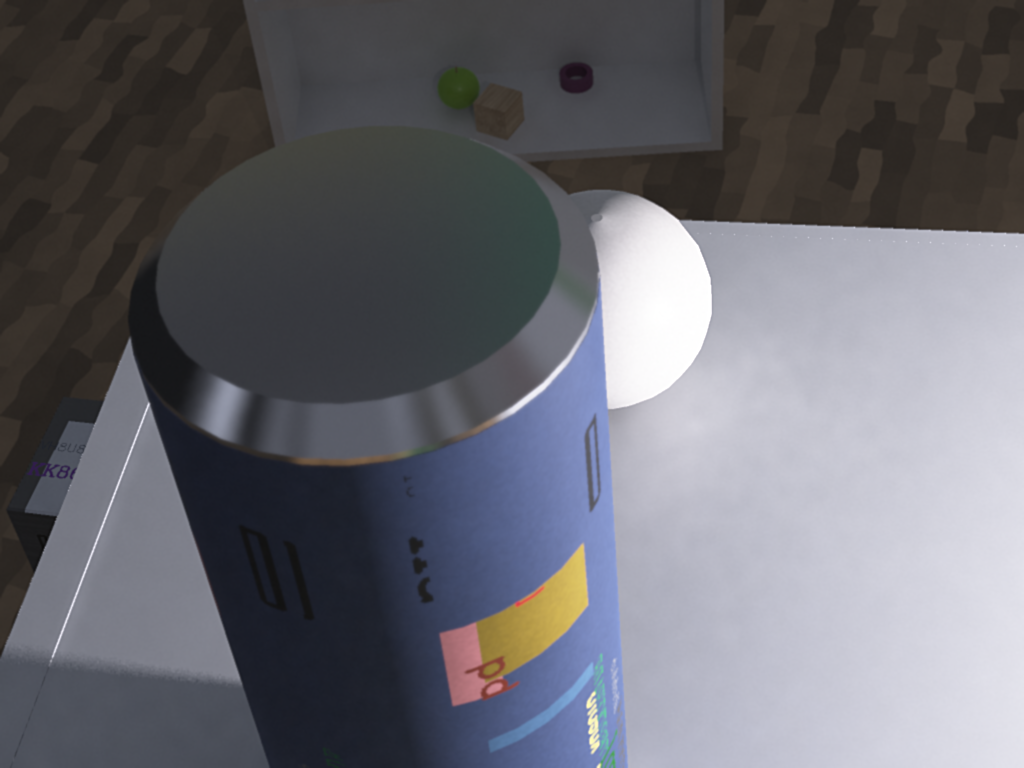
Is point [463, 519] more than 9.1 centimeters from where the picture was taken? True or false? true
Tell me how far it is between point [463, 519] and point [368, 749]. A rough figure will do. approx. 5 centimeters
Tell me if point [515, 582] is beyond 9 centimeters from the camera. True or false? true
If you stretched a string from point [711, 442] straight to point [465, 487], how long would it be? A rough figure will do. approx. 17 centimeters
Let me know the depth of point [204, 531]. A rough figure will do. approx. 21 centimeters
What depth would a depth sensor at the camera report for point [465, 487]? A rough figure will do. approx. 19 centimeters
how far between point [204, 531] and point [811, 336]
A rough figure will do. approx. 19 centimeters
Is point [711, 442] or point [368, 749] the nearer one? point [368, 749]
